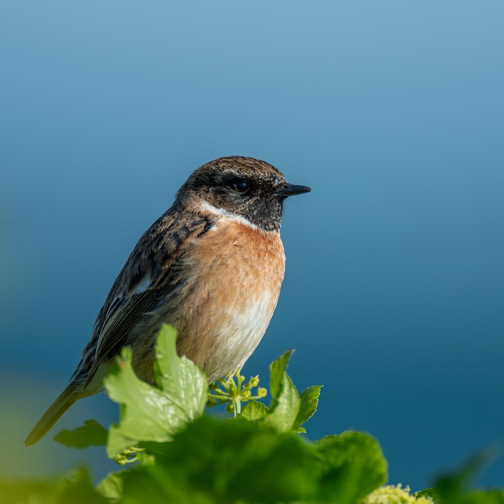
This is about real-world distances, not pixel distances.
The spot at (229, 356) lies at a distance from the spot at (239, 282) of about two centimetres.
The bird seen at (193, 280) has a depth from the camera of thirty centimetres.
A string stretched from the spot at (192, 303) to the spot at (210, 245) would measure two centimetres.
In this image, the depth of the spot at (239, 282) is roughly thirty centimetres.
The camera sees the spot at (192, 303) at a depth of thirty centimetres.
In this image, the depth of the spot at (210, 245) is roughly thirty-one centimetres.
